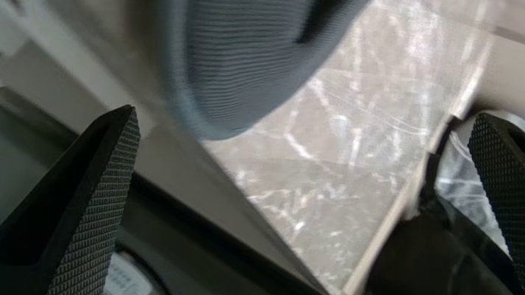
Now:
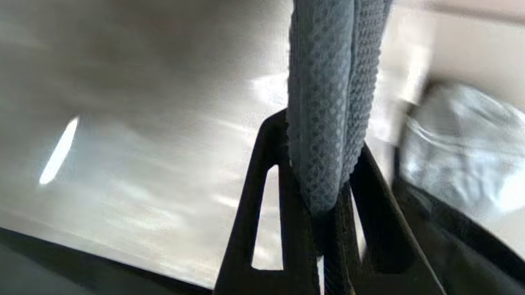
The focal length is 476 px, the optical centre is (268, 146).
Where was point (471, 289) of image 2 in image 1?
out of view
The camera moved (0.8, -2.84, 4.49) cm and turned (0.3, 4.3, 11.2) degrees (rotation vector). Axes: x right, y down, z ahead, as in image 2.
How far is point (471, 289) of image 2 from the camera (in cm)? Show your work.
In image 1: out of view, so can't triangulate
Depth by eye ≈ 62.3 cm
